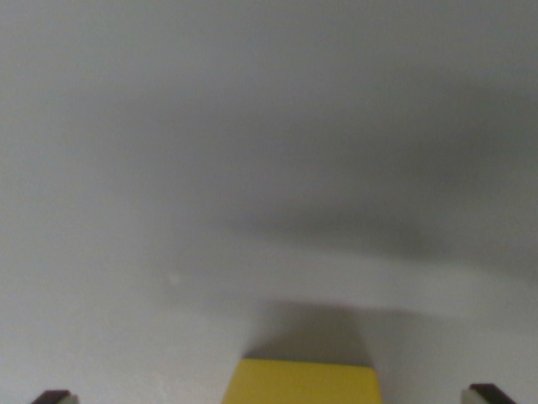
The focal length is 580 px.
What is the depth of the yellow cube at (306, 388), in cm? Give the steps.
True size ≈ 4.4 cm
Edges: (228, 388), (379, 388)
Apparent size = 379 − 228 = 151 px
Distance = focal length × true size / apparent size = 580 × 4.4 / 151 = 16.9 cm
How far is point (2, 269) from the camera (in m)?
0.200
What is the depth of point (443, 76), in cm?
18.3
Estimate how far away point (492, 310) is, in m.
0.187
